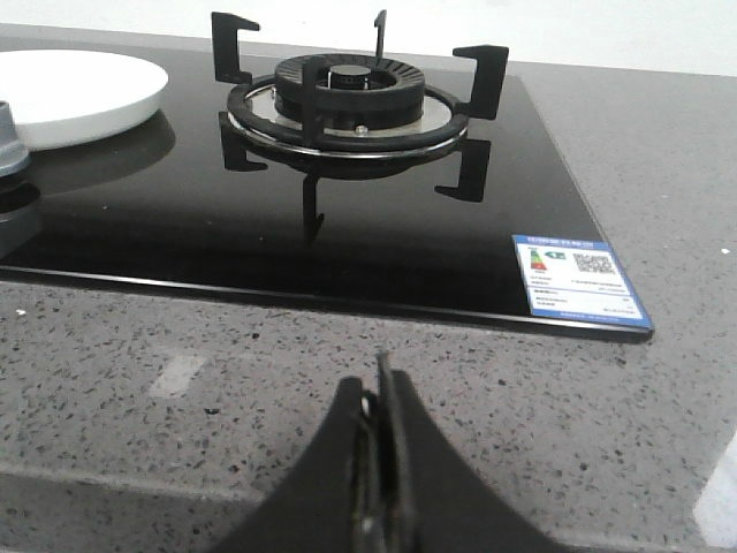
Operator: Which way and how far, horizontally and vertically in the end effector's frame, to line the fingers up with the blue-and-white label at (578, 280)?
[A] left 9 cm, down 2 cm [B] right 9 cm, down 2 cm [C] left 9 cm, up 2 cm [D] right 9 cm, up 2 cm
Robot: B
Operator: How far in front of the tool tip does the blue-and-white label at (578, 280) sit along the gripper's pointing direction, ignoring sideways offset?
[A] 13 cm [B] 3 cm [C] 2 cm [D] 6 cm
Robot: A
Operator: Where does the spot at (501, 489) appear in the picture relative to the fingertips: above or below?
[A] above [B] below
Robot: B
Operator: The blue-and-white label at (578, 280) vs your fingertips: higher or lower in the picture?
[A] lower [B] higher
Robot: B
